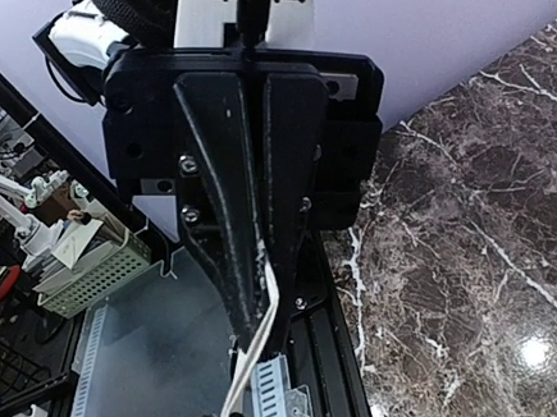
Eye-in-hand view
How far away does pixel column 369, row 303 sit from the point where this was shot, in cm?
48.3cm
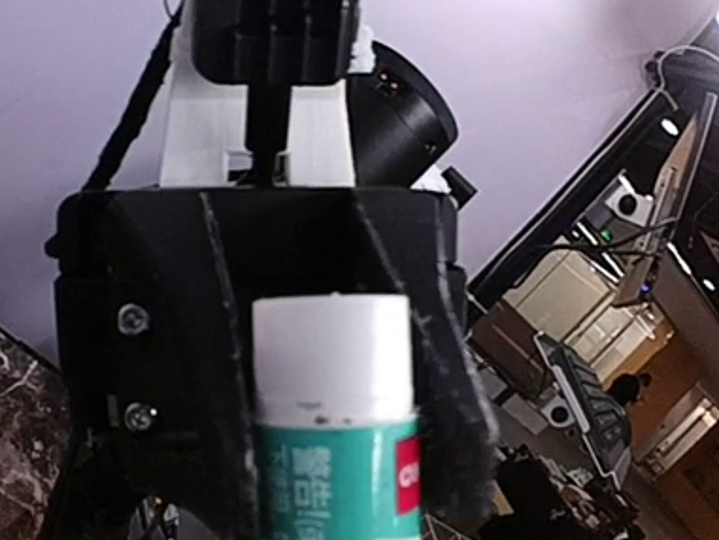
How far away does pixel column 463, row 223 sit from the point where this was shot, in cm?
73.7cm
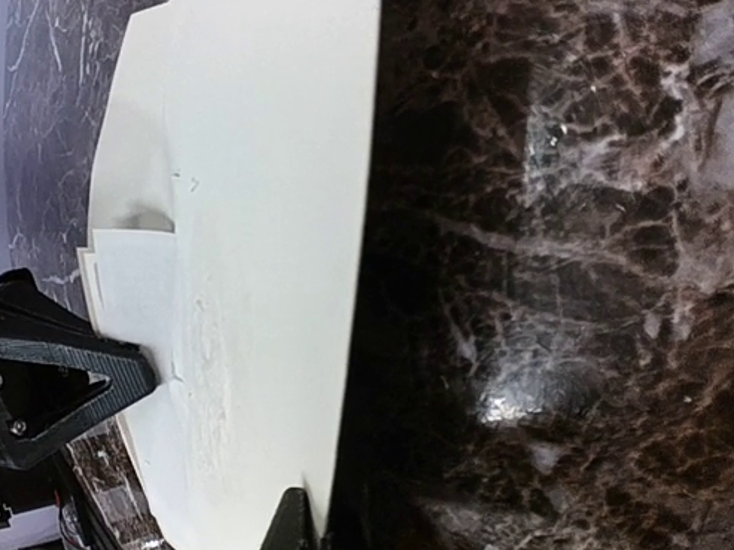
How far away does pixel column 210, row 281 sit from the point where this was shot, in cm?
12.7cm
